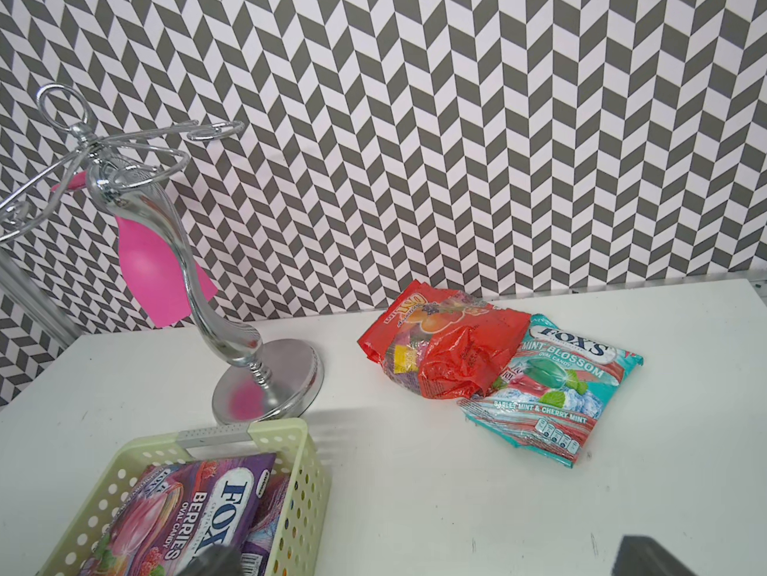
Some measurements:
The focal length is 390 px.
### in this photo, which way does the red candy bag seen at (442, 343) have to slide to end up at the basket seen at (279, 436): right or left? Answer in JSON.
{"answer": "left"}

### Which vertical direction in the frame gets the basket seen at (279, 436) over to the red candy bag seen at (442, 343)? Answer in JSON.
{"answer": "up"}

